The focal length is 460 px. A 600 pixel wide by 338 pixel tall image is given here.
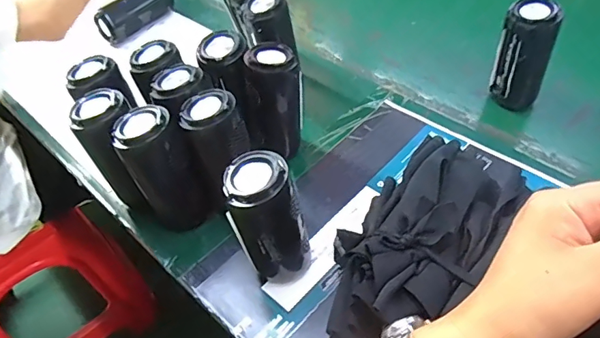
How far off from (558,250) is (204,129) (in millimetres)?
331

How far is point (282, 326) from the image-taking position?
45.8 centimetres

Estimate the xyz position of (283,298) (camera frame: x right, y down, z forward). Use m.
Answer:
(-0.017, 0.133, 0.473)

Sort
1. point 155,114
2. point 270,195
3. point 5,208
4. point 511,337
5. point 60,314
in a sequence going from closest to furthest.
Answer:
point 511,337
point 270,195
point 155,114
point 5,208
point 60,314

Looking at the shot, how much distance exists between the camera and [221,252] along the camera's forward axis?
52.4 centimetres

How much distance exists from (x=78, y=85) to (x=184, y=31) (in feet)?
1.16

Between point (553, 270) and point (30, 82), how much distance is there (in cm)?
75.0

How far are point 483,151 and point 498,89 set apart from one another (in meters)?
0.11

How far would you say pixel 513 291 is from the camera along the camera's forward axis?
236 mm

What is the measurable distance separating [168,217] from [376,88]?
0.35m

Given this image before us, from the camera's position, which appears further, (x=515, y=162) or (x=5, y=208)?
(x=5, y=208)

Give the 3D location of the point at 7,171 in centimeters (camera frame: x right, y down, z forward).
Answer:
(-54.0, 0.4, 85.2)

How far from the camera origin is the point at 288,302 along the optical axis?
0.47 metres

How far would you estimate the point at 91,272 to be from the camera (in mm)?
1030

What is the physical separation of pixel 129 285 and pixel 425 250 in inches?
35.54

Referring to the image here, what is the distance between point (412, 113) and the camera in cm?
63.9

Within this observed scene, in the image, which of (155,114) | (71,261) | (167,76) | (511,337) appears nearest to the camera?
(511,337)

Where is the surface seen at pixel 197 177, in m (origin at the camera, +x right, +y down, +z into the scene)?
(-0.111, 0.010, 0.498)

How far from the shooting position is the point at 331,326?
402 mm

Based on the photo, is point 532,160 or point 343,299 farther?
point 532,160

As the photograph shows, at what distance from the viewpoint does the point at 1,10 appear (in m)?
0.65

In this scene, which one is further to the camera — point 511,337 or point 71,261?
point 71,261

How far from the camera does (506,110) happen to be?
0.64 metres
